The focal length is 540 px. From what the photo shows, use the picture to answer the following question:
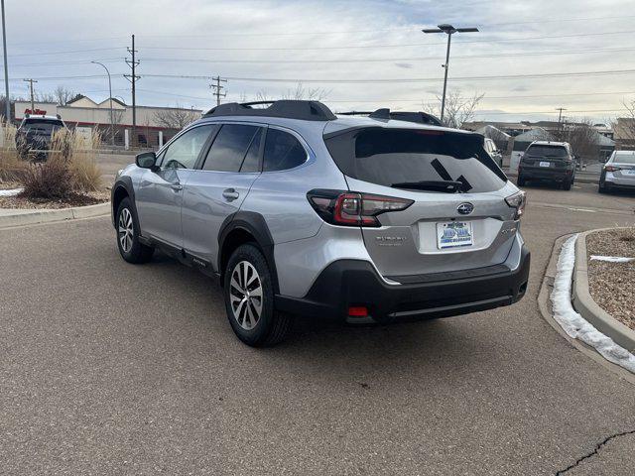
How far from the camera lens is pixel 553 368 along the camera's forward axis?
399cm

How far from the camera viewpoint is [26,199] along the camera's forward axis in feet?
32.2

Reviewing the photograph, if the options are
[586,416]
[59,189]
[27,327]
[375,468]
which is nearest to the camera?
[375,468]

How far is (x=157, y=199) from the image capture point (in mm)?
5414

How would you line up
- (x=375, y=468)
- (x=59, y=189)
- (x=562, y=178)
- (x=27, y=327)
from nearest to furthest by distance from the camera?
(x=375, y=468) < (x=27, y=327) < (x=59, y=189) < (x=562, y=178)

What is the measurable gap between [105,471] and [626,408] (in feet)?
10.1

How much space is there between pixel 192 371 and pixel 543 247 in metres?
6.53

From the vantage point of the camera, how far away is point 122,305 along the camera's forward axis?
4875 mm

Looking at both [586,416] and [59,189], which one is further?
[59,189]

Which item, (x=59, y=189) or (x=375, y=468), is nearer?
(x=375, y=468)

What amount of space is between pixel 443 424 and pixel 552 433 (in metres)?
0.61

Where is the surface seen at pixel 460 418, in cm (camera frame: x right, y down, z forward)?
(85, 107, 320)

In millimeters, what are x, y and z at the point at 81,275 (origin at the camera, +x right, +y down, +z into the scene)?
(-2509, 396, 5781)

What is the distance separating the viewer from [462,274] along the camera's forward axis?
3602 millimetres

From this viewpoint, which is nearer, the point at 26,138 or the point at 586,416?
the point at 586,416

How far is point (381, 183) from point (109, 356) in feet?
7.32

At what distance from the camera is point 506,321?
195 inches

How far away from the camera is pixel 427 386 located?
360 centimetres

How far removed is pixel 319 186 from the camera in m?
3.41

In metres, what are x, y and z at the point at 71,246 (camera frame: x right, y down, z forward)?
(-3.23, 0.11, 7.15)

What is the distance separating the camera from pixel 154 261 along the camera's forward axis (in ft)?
21.3

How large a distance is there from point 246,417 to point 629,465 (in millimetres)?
2042

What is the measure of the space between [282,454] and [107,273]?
12.6ft
